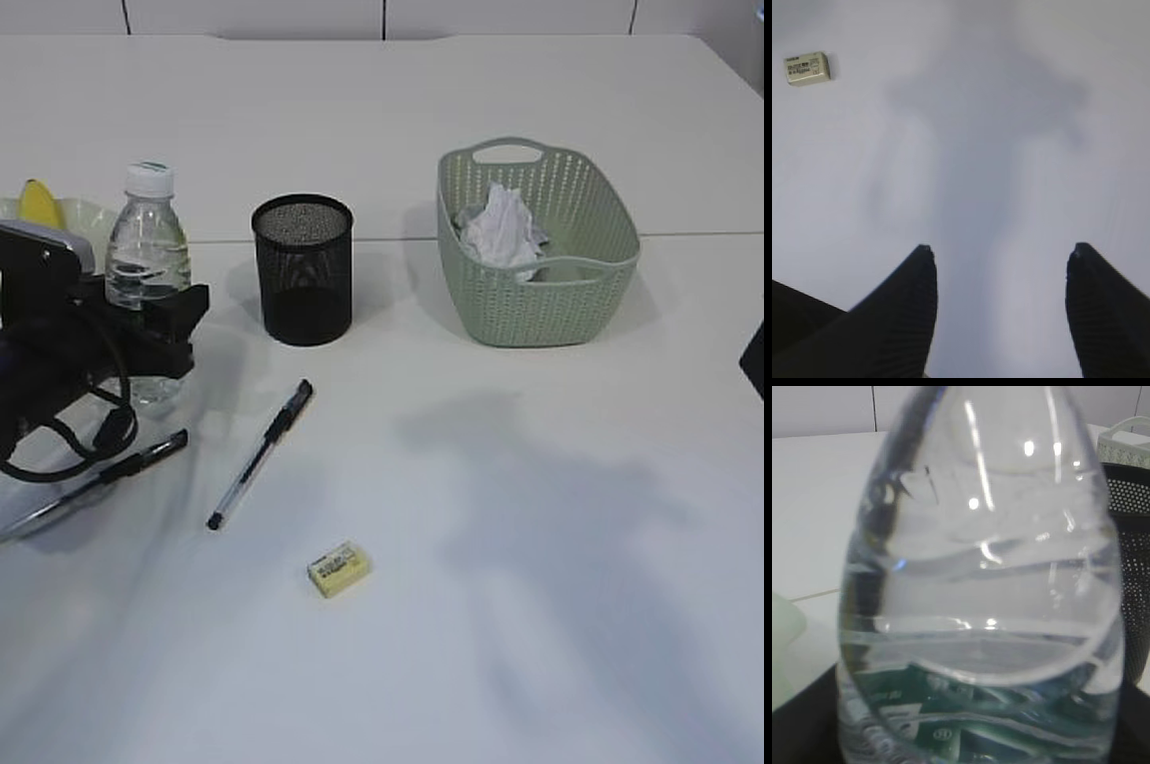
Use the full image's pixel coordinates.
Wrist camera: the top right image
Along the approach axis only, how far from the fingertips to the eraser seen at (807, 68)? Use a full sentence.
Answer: The fingertips would draw level with the eraser seen at (807, 68) after a forward move of 23.9 cm.
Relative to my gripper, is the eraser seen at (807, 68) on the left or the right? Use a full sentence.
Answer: The side of the gripper that the eraser seen at (807, 68) is on is the left.
